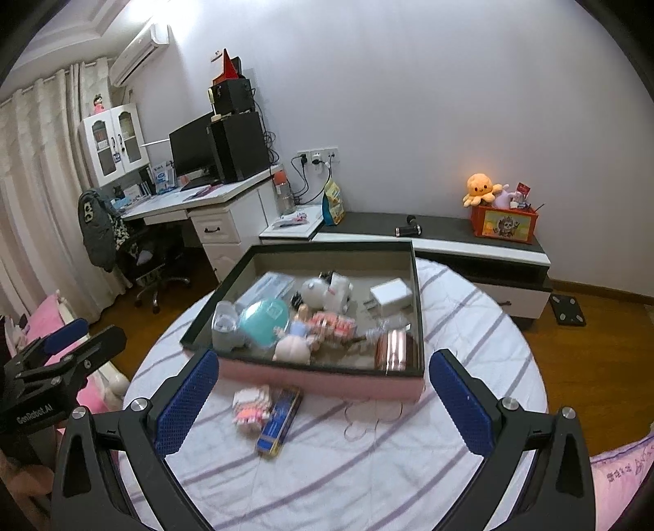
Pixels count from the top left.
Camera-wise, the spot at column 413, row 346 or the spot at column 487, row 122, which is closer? The spot at column 413, row 346
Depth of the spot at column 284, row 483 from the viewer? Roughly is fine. 17 cm
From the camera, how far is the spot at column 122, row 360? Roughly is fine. 125 cm
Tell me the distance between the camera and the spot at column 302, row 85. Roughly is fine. 106 cm
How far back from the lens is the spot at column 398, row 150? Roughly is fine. 113 cm
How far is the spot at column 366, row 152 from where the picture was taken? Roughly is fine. 120 cm
